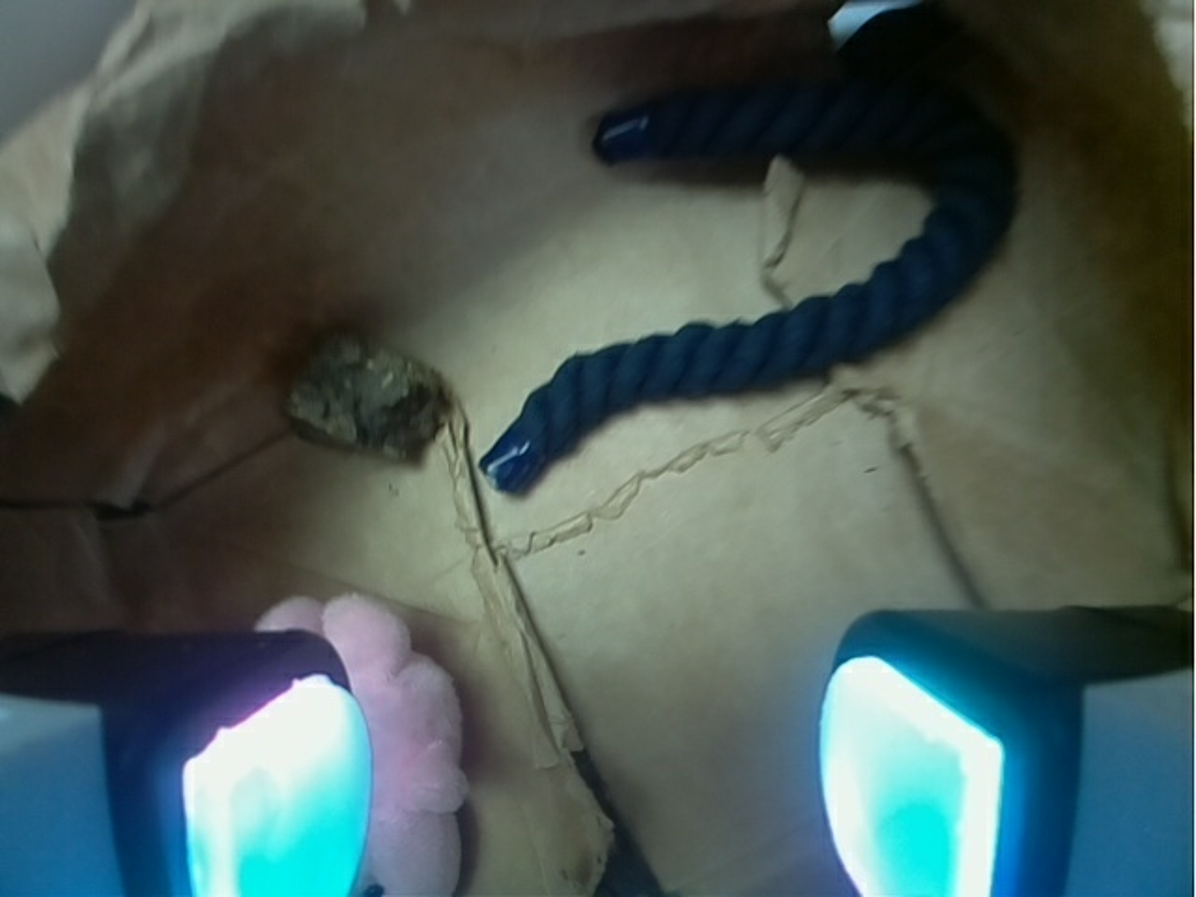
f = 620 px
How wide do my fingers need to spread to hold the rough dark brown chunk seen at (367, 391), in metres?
About 0.026 metres across.
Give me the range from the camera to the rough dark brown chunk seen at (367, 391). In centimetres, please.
I'd say 15.0 centimetres.
